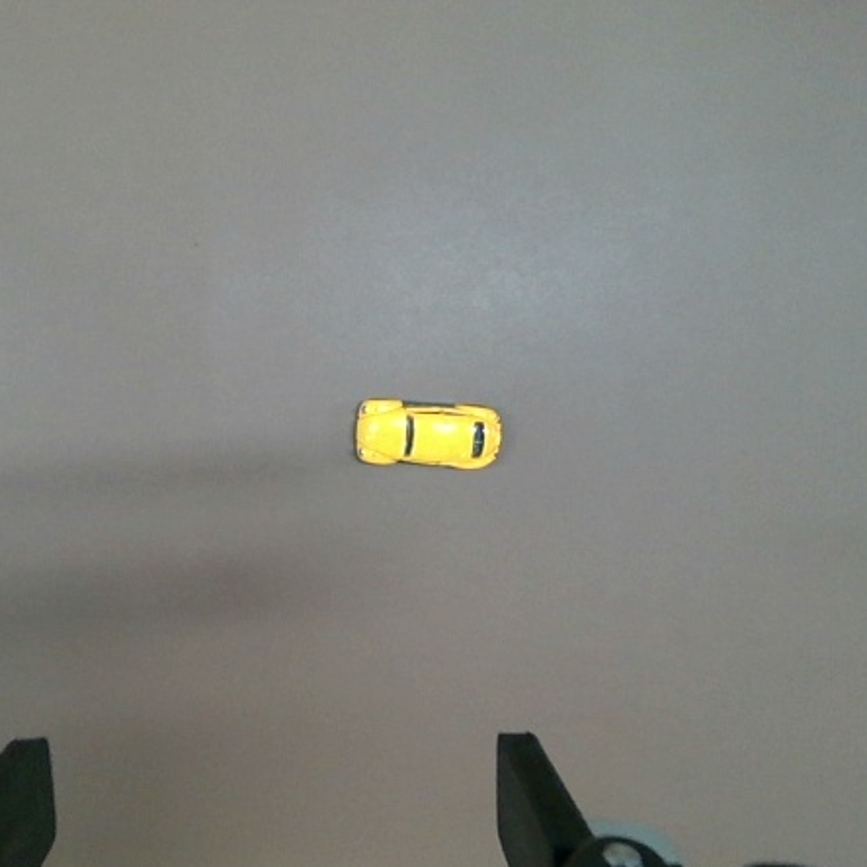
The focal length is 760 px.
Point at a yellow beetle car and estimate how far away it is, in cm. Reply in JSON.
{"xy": [397, 430], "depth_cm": 53.9}
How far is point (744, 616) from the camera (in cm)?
57.9
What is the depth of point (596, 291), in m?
0.55
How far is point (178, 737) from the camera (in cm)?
60.4
